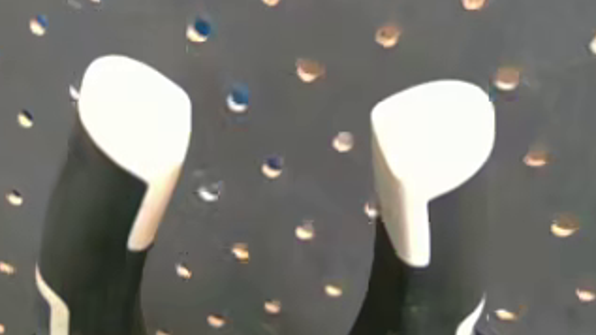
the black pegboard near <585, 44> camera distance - 126 millimetres
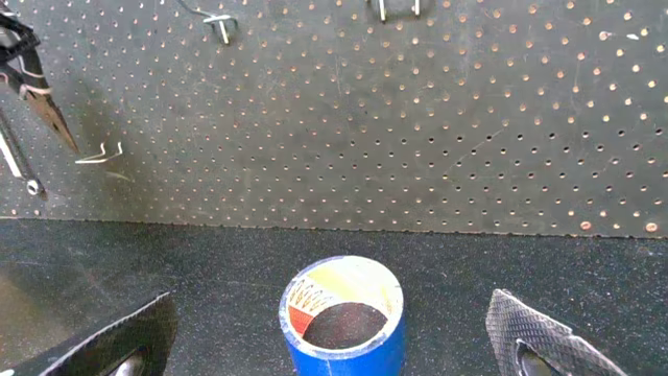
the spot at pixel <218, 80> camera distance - 362 millimetres
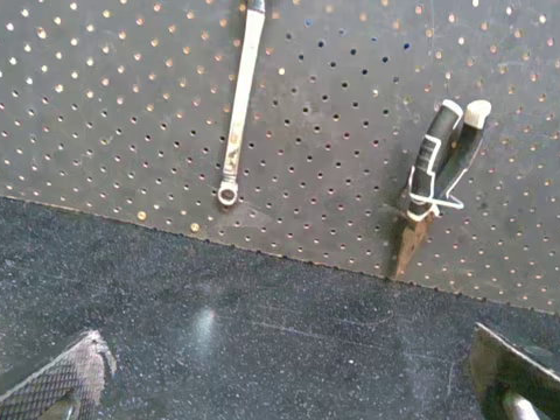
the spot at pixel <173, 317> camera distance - 285 millimetres
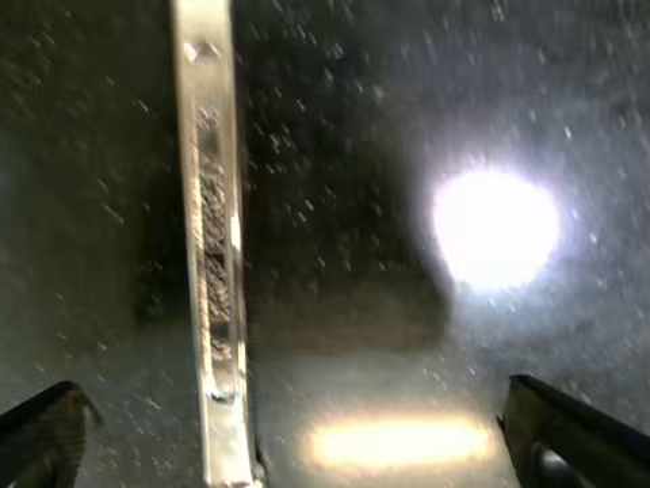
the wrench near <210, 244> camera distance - 110 millimetres
